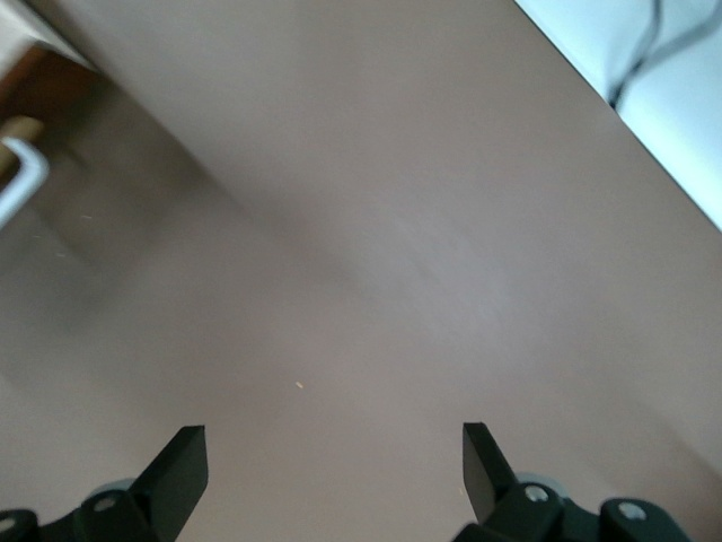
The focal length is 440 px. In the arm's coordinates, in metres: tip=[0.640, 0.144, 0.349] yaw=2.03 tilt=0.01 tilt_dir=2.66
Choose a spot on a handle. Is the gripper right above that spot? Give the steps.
Handle: pixel (17, 186)
Where the gripper would land: (349, 290)
Error right in the image ≈ -0.270 m
Error up in the image ≈ 0.111 m
Image right, in the arm's axes = (cos(yaw), sin(yaw)) = (cos(2.03), sin(2.03)) = (-0.443, 0.896)
Image up, in the arm's axes = (-sin(yaw), cos(yaw)) = (-0.896, -0.443)
Move = error right × image right + error up × image up = -0.270 × (-0.443, 0.896) + 0.111 × (-0.896, -0.443) = (0.020, -0.291) m
Goal = tip + move = (0.640, 0.144) + (0.020, -0.291) = (0.660, -0.147) m
Length of the move = √(0.020² + (-0.291)²) = 0.292 m
Lined up (within 0.02 m)? 0.292 ≥ 0.02, so no
